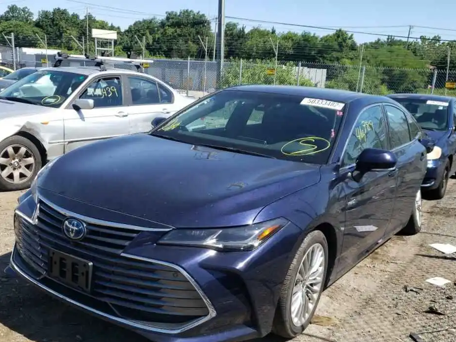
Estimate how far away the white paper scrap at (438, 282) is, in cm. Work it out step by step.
Edges: (425, 280), (450, 282)
True span ≈ 24.4 cm
Apparent span = √((450 − 425)² + (282 − 280)²) = 25 px
Focal length ≈ 550 px
Depth = focal length × true span ÷ apparent span = 550 × 24.4 ÷ 25 = 536.8 cm
